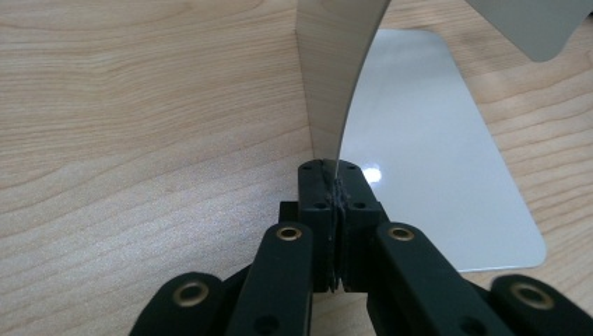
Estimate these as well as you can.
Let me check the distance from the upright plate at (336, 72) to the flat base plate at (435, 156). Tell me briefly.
Just about 7.2 centimetres.
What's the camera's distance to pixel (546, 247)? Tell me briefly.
Roughly 11.5 centimetres.
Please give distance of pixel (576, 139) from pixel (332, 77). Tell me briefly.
Around 14.0 centimetres.
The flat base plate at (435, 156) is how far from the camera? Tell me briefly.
Looks like 13.3 centimetres.
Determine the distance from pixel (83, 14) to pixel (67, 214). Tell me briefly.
About 11.4 centimetres, straight-line.
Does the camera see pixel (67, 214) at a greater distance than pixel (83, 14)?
no
